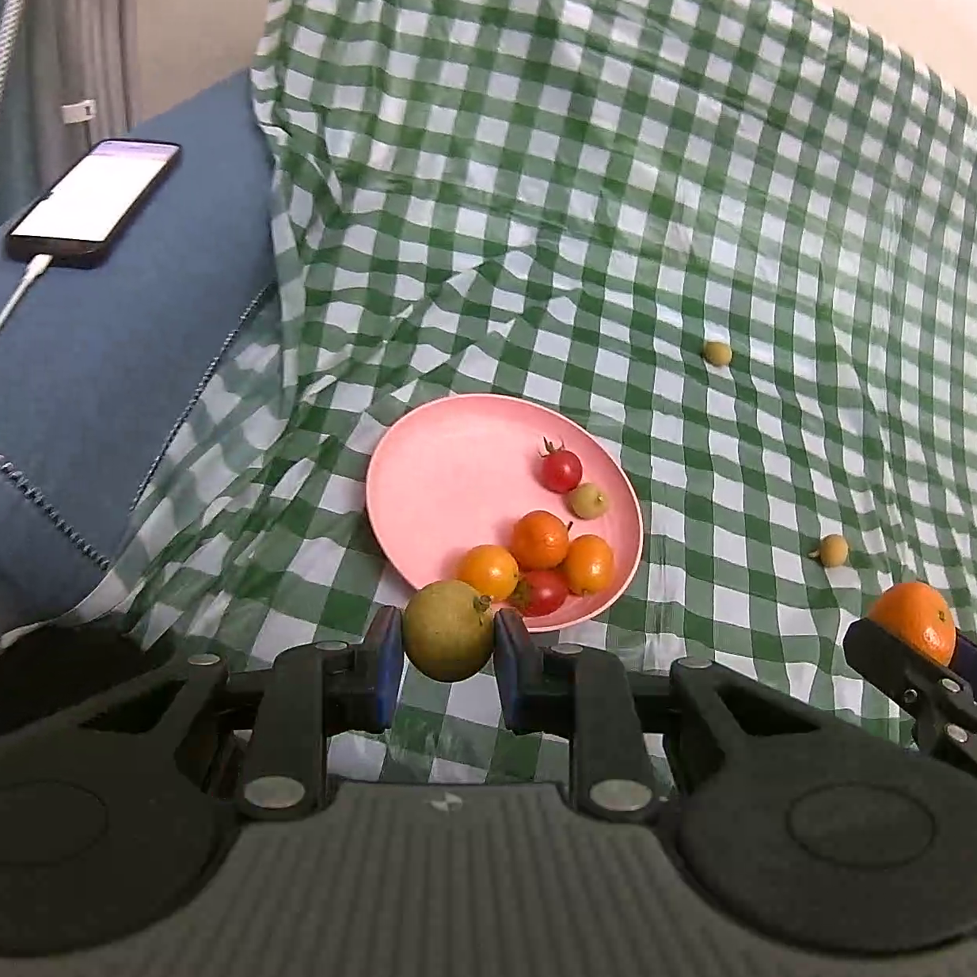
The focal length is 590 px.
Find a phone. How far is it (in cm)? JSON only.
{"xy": [77, 222], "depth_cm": 28.6}
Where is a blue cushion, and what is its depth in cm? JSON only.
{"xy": [63, 419], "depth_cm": 25.3}
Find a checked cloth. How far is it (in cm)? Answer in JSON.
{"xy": [552, 172], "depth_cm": 61.1}
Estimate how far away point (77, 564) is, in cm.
26.0
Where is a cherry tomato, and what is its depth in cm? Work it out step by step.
Location: (538, 594)
Edges: (513, 593), (568, 593)
Span in the image = 568 - 513 = 55 px
Actual span ≈ 3.6 cm
Depth = focal length · actual span / span in the image = 590 · 3.6 / 55 = 38.6 cm
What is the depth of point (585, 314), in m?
0.59
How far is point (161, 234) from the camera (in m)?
0.33
